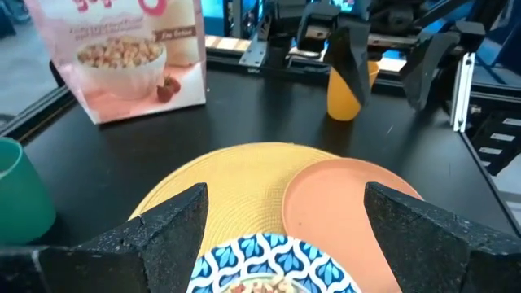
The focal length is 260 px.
Need to know: does aligning with the bowl at column 129, row 82 require a leftward move of the jaws?
yep

Tell the distance of the fingers tips to the yellow tray at column 247, row 171.
28.2 cm

How far ahead, along the approach direction, is the bowl at column 129, row 82 from the gripper fingers?
34.7 cm

